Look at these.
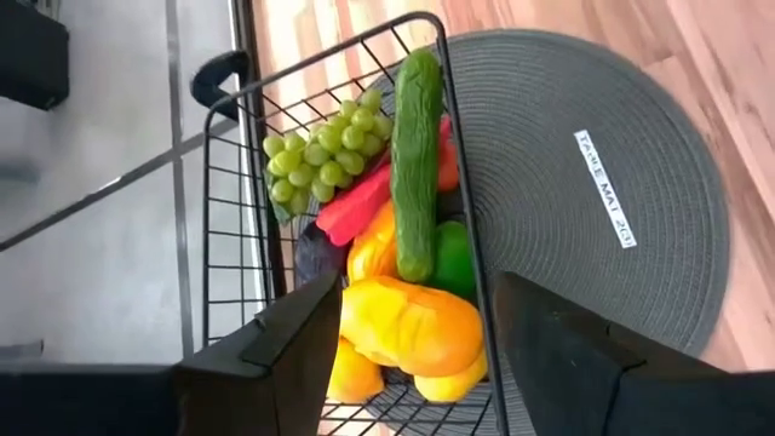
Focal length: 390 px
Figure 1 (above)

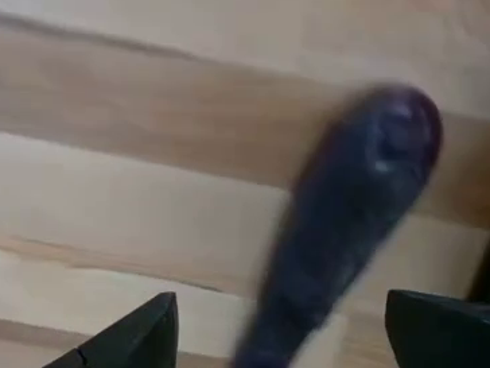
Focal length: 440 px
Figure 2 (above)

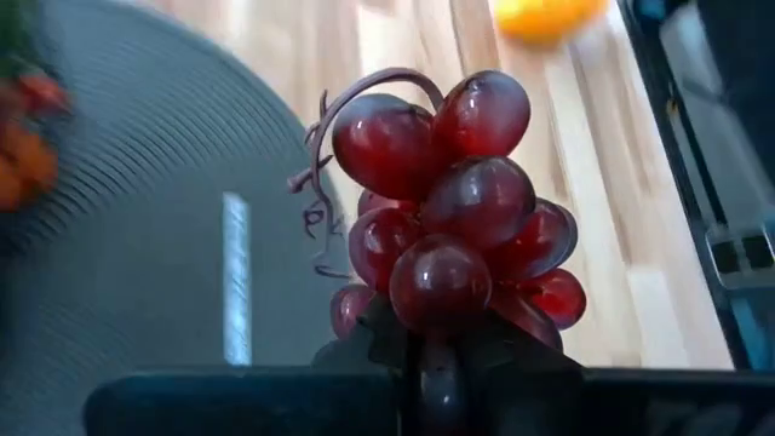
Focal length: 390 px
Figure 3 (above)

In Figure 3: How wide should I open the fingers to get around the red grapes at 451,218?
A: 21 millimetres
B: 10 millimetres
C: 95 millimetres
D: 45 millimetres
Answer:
A
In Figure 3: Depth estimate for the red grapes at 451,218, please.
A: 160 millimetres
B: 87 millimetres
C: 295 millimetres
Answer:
B
